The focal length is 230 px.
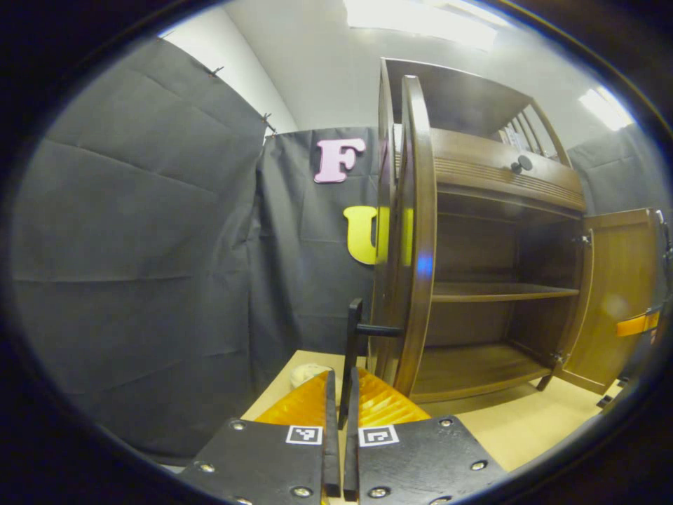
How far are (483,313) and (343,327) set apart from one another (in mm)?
399

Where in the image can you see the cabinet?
(491, 182)

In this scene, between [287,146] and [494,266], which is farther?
[287,146]

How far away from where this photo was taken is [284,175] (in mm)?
692

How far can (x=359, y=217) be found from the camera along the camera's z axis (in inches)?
25.73

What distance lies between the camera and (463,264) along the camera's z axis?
0.392 metres

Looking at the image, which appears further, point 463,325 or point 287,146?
point 287,146

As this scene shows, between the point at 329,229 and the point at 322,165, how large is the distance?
251mm

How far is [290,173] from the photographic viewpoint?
69.3 centimetres

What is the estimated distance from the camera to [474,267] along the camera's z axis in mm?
390

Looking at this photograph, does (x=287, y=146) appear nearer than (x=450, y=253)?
No

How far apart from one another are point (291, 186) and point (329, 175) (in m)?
0.128

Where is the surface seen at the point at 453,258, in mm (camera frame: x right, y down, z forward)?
(227, 13, 394)

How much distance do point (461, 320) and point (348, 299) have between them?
1.105 feet

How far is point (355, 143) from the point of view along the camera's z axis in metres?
0.684

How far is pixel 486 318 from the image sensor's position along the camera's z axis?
381 millimetres

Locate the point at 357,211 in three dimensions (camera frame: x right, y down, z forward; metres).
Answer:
(0.062, -0.139, 0.656)

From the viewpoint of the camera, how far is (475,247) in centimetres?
39.1
